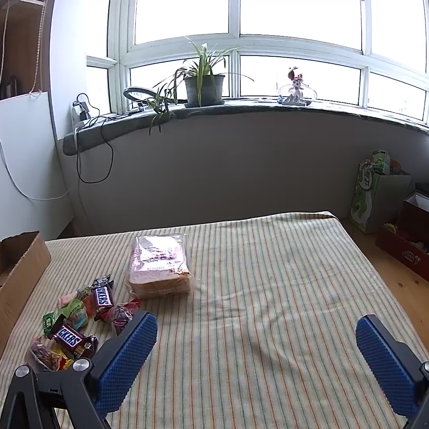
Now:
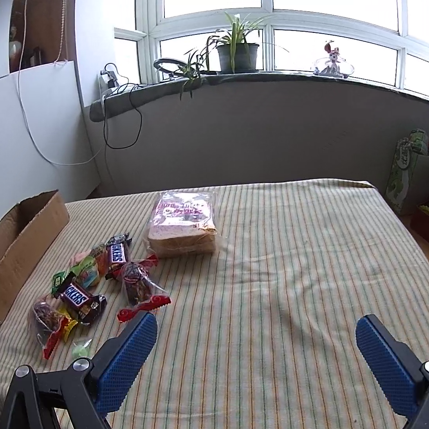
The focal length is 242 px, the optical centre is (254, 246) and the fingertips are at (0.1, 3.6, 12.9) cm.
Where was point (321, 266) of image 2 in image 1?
[285, 299]
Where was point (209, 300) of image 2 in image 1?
[189, 336]
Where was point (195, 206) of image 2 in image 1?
[170, 250]
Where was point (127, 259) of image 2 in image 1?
[112, 301]
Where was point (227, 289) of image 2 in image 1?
[204, 326]
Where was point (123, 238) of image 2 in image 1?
[106, 281]
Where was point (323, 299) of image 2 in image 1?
[288, 329]
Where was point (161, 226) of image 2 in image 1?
[141, 271]
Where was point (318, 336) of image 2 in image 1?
[285, 361]
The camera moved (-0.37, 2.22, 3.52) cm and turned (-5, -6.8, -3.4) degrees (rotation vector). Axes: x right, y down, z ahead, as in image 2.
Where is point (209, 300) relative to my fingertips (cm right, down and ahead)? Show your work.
In image 1: (189, 336)
Lens distortion: small
Without the rotation = (189, 336) rotated by (5, 6.8, 3.4) degrees = (216, 308)
Parallax in y = 308 - 300 = 8 px, too small to triangulate
Depth: about 23.0 cm
Right of the camera: about -4.4 cm
Down from the camera: about 5.3 cm
Offset = (right, down, depth) - fingertips = (-4.4, 5.3, 23.0) - (0.1, 3.6, 12.9) = (-4.5, 1.7, 10.1) cm
Would closing now pinch that exact spot? no
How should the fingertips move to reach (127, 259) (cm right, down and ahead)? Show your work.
In image 1: (112, 301)
Lens distortion: too large to triangulate
Depth: about 26.0 cm
Right of the camera: about -15.2 cm
Down from the camera: about 1.5 cm
Offset = (right, down, depth) - fingertips = (-15.2, 1.5, 26.0) - (0.1, 3.6, 12.9) = (-15.3, -2.1, 13.1) cm
Would closing now pinch that exact spot? no
